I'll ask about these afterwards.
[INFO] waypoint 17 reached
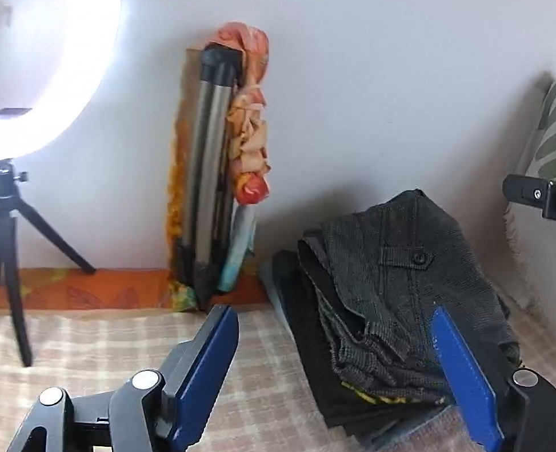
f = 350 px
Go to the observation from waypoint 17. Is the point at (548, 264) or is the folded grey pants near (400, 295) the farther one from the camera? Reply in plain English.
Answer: My answer is the point at (548, 264).
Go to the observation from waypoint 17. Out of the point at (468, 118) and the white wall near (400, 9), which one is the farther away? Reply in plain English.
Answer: The point at (468, 118), I'd say.
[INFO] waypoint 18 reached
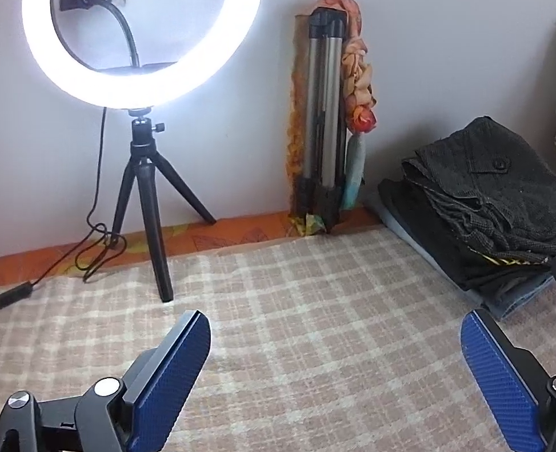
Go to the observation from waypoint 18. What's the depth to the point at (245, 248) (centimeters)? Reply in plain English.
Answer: About 45.8 centimeters from the camera.
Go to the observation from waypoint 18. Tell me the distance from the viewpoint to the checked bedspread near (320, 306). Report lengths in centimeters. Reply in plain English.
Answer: Its depth is about 36.8 centimeters.
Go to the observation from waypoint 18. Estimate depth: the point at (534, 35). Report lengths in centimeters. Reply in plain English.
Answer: It's roughly 47.1 centimeters from the lens.
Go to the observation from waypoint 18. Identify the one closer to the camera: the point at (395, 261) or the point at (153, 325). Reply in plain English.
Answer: Going with the point at (153, 325).
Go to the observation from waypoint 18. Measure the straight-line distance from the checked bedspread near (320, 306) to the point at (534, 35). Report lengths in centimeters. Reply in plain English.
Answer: I get 64.1 centimeters.
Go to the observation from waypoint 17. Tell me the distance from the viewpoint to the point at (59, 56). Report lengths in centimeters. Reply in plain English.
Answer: It's about 21.0 centimeters away.
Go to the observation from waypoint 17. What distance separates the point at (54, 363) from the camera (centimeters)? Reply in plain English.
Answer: It's 30.4 centimeters away.
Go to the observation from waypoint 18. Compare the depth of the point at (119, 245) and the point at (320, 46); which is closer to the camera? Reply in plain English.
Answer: The point at (320, 46) is closest.
